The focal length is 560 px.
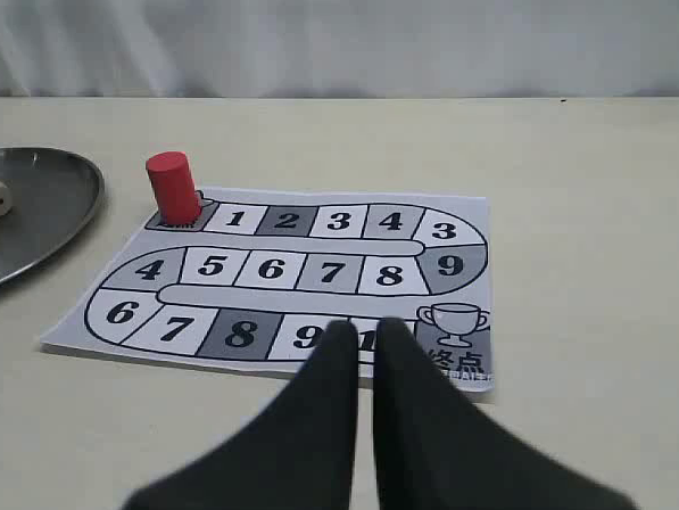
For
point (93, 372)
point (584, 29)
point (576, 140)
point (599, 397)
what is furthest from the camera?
point (584, 29)

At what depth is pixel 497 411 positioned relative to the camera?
1.053 feet

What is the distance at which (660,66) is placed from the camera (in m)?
0.623

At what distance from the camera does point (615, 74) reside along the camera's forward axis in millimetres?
637

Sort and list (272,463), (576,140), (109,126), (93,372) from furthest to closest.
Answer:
(109,126) → (576,140) → (93,372) → (272,463)

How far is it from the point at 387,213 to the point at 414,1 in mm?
285

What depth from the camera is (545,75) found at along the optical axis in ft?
2.132

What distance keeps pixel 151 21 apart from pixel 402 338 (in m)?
0.696

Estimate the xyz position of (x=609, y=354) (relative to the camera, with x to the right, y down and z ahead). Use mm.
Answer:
(166, 61, 348)

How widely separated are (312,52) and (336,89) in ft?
0.175

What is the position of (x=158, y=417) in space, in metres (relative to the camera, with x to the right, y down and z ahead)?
(-0.105, 0.094, 0.334)

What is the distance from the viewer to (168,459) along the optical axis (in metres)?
0.312

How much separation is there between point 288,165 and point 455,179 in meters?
0.168

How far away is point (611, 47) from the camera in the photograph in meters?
0.618

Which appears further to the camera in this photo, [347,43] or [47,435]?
[347,43]

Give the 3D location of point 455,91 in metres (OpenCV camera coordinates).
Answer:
(0.142, -0.200, 0.678)

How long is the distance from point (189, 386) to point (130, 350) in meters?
0.056

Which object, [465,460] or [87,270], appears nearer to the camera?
[465,460]

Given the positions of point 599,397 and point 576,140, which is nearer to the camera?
point 599,397

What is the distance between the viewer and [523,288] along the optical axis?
40.0 centimetres

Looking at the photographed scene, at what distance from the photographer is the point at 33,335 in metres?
0.396

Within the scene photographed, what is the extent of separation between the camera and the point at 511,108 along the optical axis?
642 mm

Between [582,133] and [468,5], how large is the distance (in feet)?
0.625
